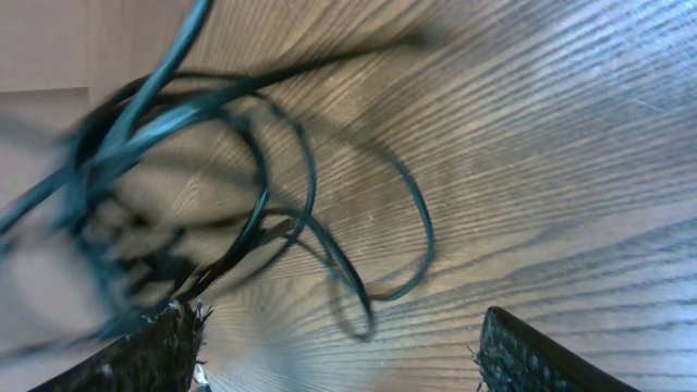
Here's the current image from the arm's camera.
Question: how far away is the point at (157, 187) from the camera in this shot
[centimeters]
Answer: Roughly 61.8 cm.

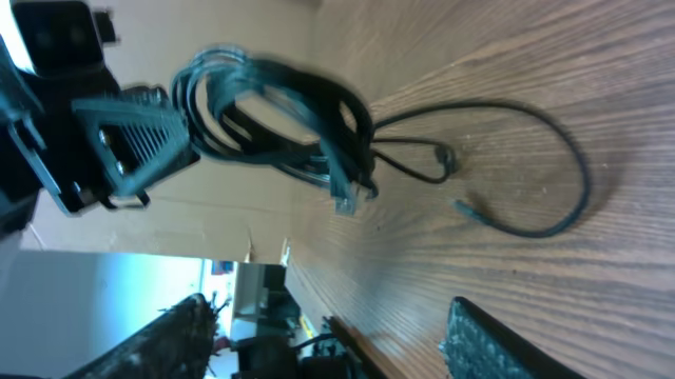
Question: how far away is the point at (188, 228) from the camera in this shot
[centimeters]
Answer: Roughly 88.7 cm.

